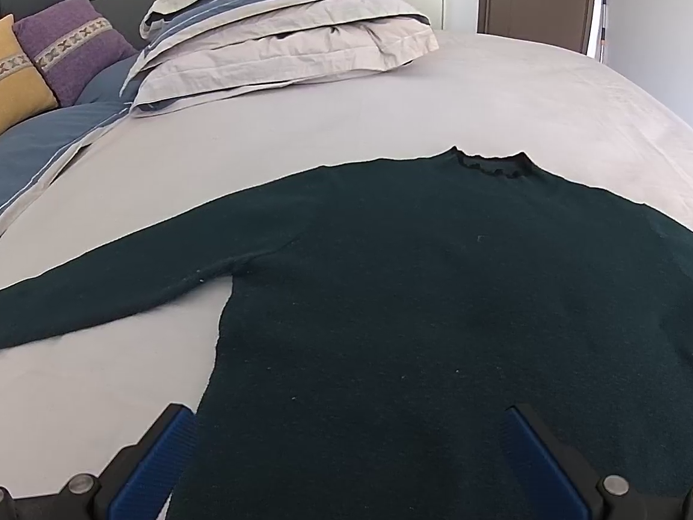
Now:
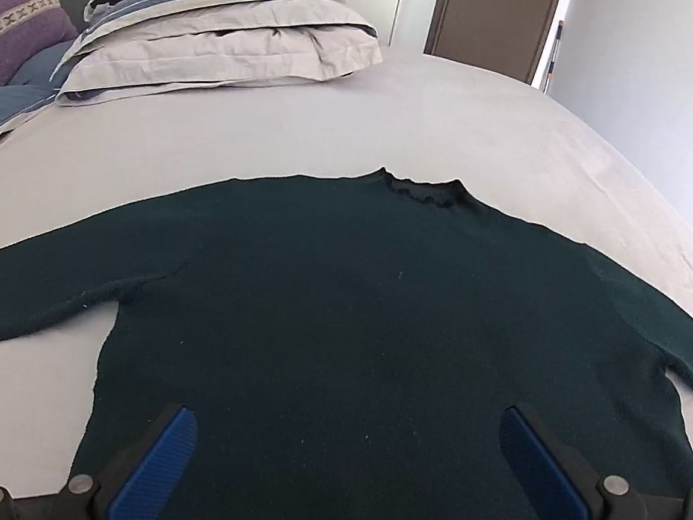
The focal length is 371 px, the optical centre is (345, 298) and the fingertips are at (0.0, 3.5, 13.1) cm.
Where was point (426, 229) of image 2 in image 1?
[499, 198]
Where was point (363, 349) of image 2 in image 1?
[454, 301]
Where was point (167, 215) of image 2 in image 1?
[267, 201]
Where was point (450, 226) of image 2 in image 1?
[521, 195]
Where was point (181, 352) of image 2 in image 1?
[297, 310]
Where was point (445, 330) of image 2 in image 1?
[524, 283]
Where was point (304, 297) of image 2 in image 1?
[399, 260]
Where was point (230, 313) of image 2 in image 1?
[337, 276]
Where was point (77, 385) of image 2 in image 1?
[202, 346]
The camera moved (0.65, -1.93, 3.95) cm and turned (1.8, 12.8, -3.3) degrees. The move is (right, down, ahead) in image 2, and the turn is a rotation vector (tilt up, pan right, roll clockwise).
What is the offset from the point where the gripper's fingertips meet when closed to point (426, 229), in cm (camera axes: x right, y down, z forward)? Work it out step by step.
In image 1: (499, 198)
Lens distortion: too large to triangulate
Depth ≈ 33.9 cm
Right of the camera ≈ 7.7 cm
Down from the camera ≈ -6.5 cm
From the fingertips = (right, down, depth) - fingertips = (7.7, -6.5, 33.9) - (0.0, 3.5, 13.1) = (7.7, -10.0, 20.8) cm
Between the fingers? no
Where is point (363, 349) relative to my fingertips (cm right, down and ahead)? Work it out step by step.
In image 1: (454, 301)
Lens distortion: small
With the camera's turn undone = (454, 301) rotated by (-1.8, -12.8, 3.3) degrees = (368, 316)
Shift in y = 316 - 349 = -33 px
Pixels from centre = 316 - 298 = 18 px
Depth = (focal length * move down - pixels from centre * move ahead) / shift = (371 * (-1.93) - 18 * 3.95) / (-33) = (-716.03 - 71.1) / (-33) = -787.13 / (-33) = 23.9 cm
Right of the camera = (x - centre x) * depth / focal length = (363 - 345) * 23.9 / 371 = 1.2 cm
Down from the camera = (y - centre y) * depth / focal length = (349 - 298) * 23.9 / 371 = 3.3 cm
From the fingertips = (right, down, depth) - fingertips = (1.2, 3.3, 23.9) - (0.0, 3.5, 13.1) = (1.2, -0.2, 10.8) cm
Between the fingers? no
